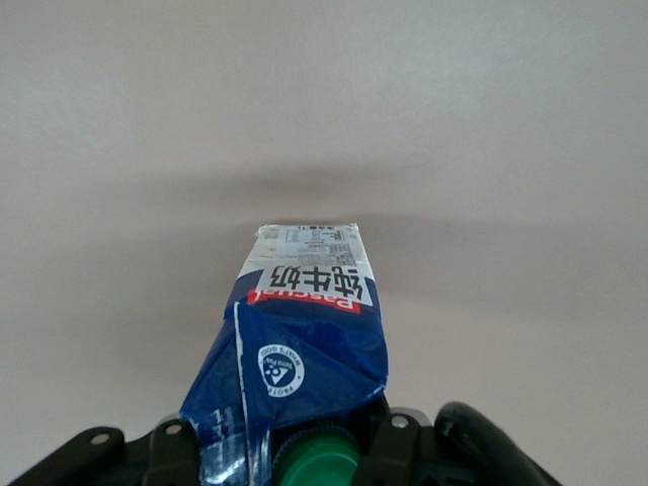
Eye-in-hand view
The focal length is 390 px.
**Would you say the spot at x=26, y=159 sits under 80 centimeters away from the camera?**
Yes.

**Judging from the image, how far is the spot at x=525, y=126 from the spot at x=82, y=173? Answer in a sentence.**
The spot at x=82, y=173 lies at a distance from the spot at x=525, y=126 of about 40.5 centimeters.

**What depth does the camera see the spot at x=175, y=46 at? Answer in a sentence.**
In this image, the depth of the spot at x=175, y=46 is roughly 33.1 centimeters.

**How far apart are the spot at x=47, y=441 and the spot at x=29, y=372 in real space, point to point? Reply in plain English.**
Straight-line distance, the spot at x=47, y=441 to the spot at x=29, y=372: 10.0 centimeters.

